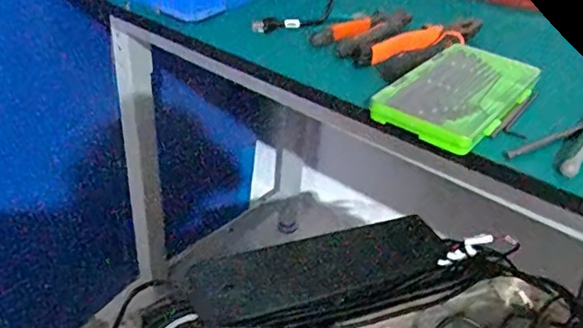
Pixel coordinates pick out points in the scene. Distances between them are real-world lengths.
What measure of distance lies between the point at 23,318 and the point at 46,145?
15.02 inches

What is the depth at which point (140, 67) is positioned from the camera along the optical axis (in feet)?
2.80

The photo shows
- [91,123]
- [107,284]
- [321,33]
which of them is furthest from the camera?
[107,284]

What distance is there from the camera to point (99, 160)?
0.96m

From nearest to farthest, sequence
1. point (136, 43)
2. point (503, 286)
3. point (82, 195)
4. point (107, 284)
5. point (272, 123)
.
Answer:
point (503, 286) → point (136, 43) → point (82, 195) → point (107, 284) → point (272, 123)

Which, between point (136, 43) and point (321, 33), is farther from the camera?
point (136, 43)

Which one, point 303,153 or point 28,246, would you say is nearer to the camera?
point 28,246

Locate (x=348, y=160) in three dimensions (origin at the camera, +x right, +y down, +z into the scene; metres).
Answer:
(0.144, -0.009, 1.452)

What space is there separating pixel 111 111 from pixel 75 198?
20.2 cm

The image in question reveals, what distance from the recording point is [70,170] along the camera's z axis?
948 mm

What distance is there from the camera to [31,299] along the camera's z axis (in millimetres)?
1058

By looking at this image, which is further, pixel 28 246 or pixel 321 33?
pixel 28 246

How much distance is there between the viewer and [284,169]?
1467mm

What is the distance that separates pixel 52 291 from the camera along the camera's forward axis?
3.525ft

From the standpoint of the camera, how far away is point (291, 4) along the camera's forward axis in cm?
77.1

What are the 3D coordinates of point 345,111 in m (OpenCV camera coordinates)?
(0.050, -0.050, 0.536)

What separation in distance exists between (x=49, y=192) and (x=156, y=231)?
245 millimetres

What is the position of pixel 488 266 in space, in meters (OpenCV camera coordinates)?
(0.196, 0.101, 0.564)

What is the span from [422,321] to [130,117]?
1.946 feet

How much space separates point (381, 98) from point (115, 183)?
0.64 m

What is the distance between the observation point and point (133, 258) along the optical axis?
3.701ft

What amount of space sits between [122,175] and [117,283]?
261mm

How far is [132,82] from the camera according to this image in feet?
2.81
